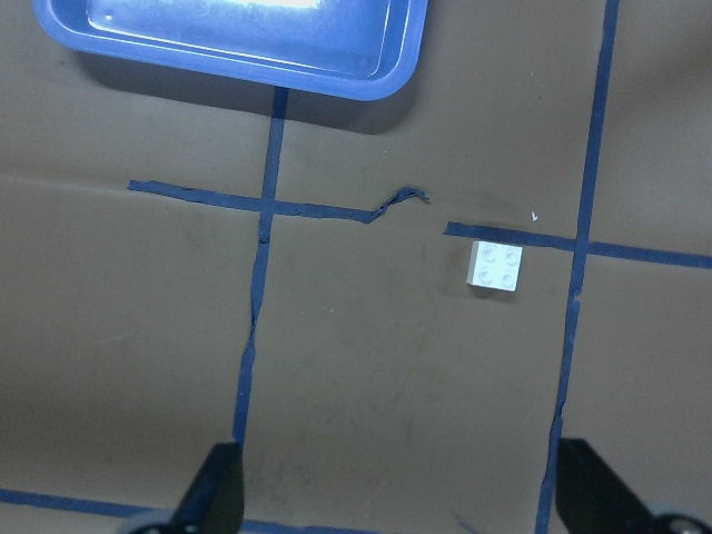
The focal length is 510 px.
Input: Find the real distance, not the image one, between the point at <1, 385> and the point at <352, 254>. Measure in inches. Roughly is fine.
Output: Best guess: 11 in.
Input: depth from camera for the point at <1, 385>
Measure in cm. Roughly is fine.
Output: It's about 38 cm away.
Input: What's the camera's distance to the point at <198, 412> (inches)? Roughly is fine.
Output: It's roughly 15 in from the lens.
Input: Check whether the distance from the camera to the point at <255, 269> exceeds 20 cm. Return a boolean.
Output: True
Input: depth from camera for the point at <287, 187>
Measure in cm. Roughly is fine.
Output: Estimated at 38 cm.
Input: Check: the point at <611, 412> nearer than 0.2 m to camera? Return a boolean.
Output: False
